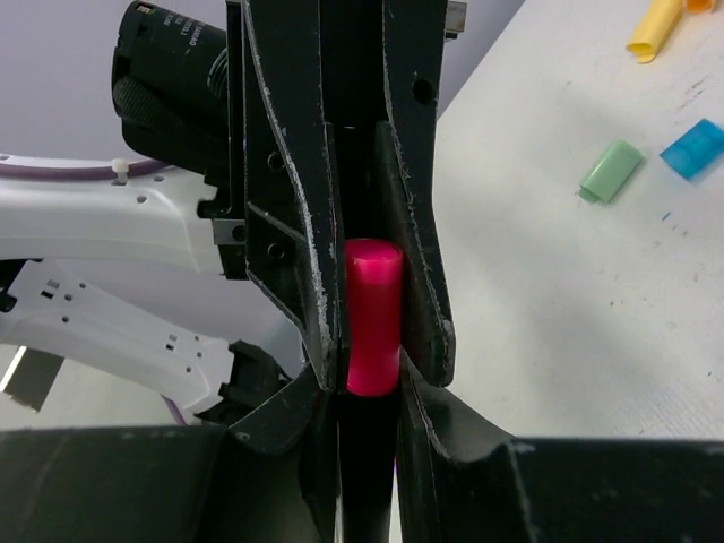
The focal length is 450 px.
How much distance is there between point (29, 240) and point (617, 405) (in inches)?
14.58

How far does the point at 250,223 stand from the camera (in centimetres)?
14.7

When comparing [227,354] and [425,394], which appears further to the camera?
[227,354]

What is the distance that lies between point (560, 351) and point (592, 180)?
122mm

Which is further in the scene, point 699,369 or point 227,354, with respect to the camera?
point 227,354

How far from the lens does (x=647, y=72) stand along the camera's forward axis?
13.03 inches

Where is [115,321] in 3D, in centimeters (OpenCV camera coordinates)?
(-22.3, 3.8, 38.5)

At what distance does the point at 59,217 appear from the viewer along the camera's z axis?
261mm

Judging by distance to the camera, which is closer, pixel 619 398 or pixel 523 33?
pixel 619 398

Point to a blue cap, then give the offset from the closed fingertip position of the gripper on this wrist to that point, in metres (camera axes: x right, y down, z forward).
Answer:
(692,147), offset (0.197, -0.097, 0.117)

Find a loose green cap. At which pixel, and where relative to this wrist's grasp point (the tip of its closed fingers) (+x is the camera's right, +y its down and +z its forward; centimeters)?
(611, 170), offset (16.9, -9.3, 15.8)

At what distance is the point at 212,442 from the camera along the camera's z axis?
33mm

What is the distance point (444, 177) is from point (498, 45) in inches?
6.84

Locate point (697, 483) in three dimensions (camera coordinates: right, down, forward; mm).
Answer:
(23, 15, 31)

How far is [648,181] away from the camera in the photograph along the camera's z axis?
297mm

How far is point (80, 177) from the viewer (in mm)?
263

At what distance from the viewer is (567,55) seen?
0.414 m

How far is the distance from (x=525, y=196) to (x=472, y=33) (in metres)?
0.294

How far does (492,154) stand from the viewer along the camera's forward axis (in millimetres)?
456
